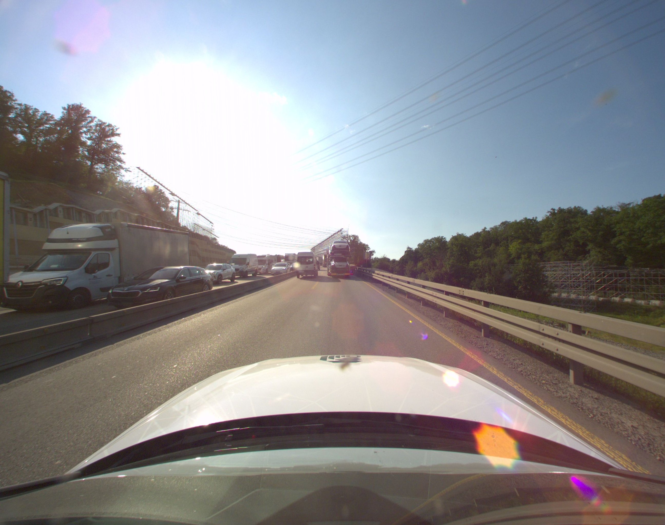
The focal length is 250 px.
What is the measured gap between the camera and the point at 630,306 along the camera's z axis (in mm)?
62369

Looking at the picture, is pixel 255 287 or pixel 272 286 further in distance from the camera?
pixel 272 286

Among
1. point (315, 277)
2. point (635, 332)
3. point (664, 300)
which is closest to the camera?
point (315, 277)

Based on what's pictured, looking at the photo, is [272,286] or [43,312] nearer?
[43,312]

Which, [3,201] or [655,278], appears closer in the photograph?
[3,201]

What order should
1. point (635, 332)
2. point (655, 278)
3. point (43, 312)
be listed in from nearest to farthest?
point (43, 312) < point (635, 332) < point (655, 278)

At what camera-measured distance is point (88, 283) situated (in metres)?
9.10

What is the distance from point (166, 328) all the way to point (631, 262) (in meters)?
116

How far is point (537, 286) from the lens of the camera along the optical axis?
6146cm

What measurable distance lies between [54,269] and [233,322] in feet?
25.1

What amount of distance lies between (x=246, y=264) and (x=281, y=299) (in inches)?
690

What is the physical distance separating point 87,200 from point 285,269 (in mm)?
76635

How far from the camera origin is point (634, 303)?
6290cm

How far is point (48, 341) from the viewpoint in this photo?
4.21 m

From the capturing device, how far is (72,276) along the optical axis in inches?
338

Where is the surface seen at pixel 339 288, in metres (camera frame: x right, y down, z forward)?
(0.11, 1.62, 14.79)

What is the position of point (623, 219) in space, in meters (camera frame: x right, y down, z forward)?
(88.43, -12.77, 76.94)

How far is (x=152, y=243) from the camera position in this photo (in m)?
12.2

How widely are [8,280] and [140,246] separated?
4.91 metres

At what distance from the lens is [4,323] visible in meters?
6.66

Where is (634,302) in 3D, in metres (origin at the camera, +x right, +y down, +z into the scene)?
(75.19, 10.34, 62.97)

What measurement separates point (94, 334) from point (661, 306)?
97.6 m

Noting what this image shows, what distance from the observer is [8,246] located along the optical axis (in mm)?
6692
